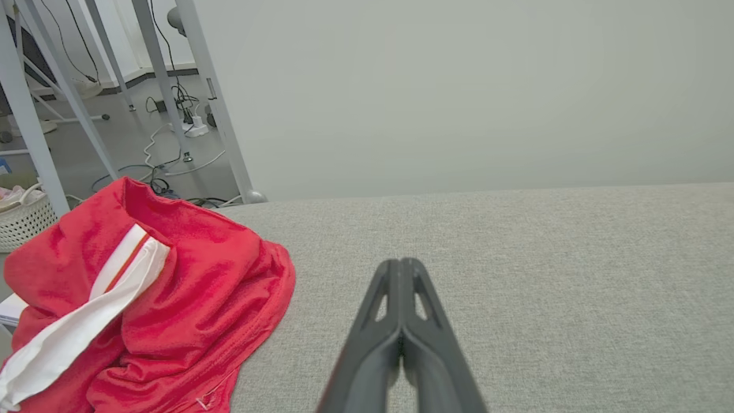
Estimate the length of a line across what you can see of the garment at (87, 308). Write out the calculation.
Actual span ≈ 17.2 cm
Edges: (5, 265), (233, 386)
Apparent span = sqrt((233 - 5)^2 + (386 - 265)^2) = 258 px
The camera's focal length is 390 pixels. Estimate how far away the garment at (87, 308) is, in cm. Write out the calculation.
Distance = focal length * actual span / apparent span = 390 * 17.2 / 258 = 26.0 cm
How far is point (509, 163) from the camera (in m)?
0.67
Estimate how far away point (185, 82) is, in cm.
257.9
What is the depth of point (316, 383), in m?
0.26
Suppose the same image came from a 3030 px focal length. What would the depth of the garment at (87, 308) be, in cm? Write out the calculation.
Distance = focal length * actual span / apparent span = 3030 * 17.2 / 258 = 202.0 cm
